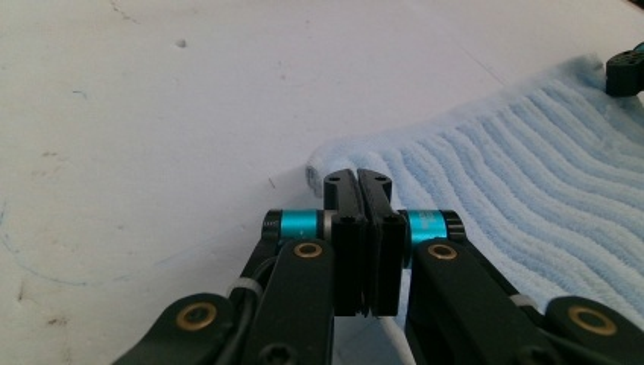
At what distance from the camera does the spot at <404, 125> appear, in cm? 18.5
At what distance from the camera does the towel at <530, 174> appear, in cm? 18.1
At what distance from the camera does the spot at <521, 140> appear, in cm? 19.8
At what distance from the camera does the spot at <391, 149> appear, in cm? 17.0
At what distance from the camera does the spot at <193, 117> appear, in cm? 15.4
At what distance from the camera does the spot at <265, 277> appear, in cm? 7.3
